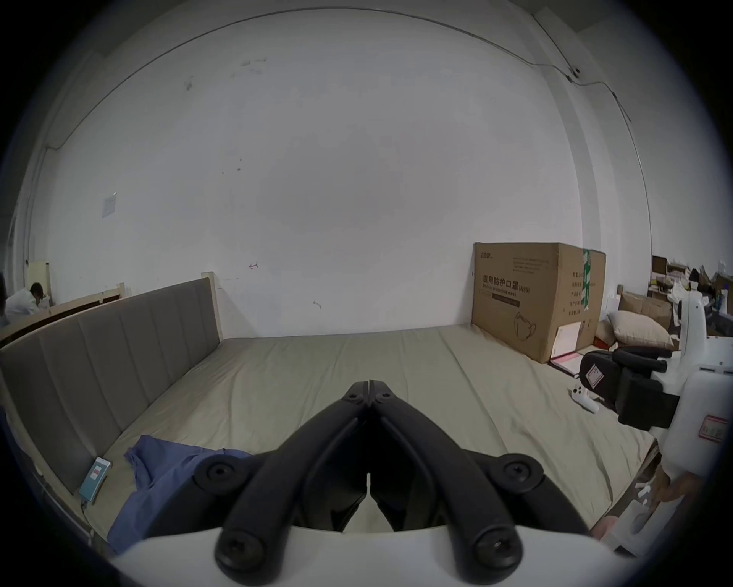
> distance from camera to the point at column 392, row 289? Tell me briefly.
Its depth is about 1169 mm.
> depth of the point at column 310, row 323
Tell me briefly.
Looks like 1137 mm.
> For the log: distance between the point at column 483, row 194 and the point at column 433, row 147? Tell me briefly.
About 423 mm, straight-line.
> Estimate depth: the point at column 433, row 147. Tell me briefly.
I'd say 1040 mm.
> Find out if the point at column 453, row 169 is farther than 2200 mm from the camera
No.
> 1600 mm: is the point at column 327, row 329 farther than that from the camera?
No.
